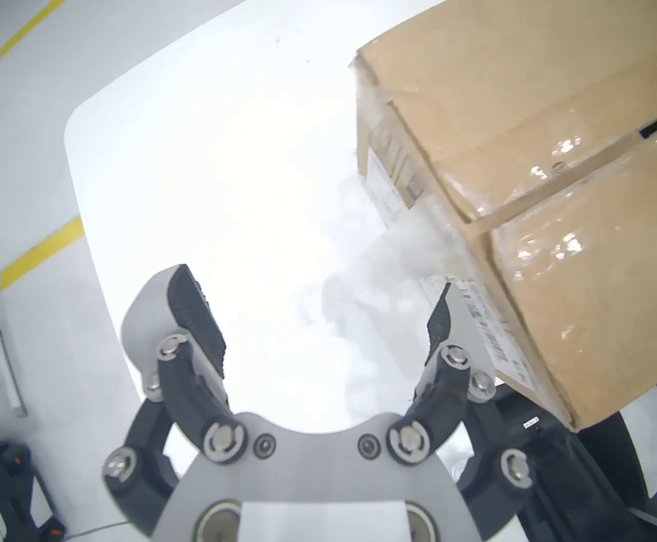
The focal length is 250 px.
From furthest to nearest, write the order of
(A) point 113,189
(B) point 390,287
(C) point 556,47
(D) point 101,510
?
(D) point 101,510 → (A) point 113,189 → (B) point 390,287 → (C) point 556,47

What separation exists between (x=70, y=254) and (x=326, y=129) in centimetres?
139.8

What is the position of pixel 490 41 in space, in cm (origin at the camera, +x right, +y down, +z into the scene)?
(9.4, -12.9, 12.3)

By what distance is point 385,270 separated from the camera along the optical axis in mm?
290

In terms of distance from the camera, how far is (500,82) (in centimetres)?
12.2

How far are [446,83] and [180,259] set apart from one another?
333 millimetres

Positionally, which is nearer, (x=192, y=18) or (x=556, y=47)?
(x=556, y=47)

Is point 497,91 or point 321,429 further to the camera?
point 321,429

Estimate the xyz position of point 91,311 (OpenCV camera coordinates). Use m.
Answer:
(-1.024, 0.167, 1.042)

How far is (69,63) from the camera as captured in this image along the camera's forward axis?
1.10m

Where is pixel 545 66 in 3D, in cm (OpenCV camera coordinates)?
(12.3, -11.4, 11.8)

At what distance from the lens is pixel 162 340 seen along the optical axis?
0.251 feet

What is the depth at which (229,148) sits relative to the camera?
317 mm

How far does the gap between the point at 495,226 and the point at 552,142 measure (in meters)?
0.05

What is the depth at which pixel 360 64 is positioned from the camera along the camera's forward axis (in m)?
0.14

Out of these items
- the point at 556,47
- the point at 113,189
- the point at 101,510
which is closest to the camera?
the point at 556,47

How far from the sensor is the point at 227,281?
315mm

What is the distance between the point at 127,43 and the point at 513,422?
2106 mm

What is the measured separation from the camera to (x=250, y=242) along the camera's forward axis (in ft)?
1.02

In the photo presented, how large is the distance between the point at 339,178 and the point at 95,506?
1.77 metres

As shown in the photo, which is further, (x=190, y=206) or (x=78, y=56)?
(x=78, y=56)

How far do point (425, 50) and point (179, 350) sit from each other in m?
0.19

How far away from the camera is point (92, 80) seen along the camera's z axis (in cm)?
108.2
